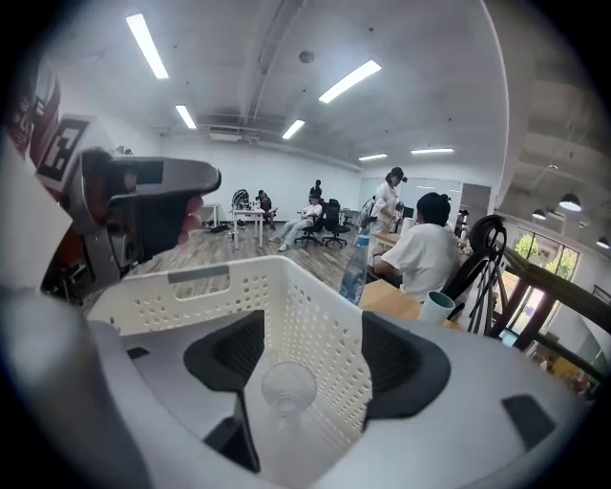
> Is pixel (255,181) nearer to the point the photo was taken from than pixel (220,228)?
nope
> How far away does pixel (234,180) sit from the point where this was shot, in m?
4.37
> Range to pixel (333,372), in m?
0.15
